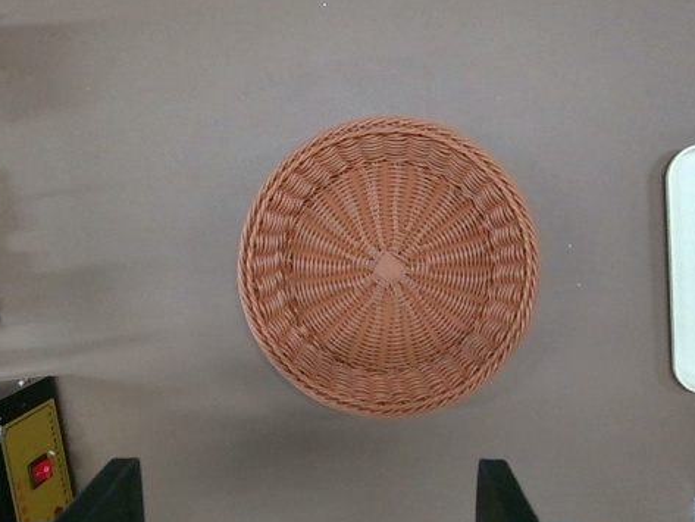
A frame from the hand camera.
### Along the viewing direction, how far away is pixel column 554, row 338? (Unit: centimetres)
61.1 centimeters

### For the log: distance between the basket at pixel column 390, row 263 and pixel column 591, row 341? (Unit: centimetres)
23.7 centimeters

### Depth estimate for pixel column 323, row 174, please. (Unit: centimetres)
58.4 centimeters

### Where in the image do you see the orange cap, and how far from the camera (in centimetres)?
not in the image

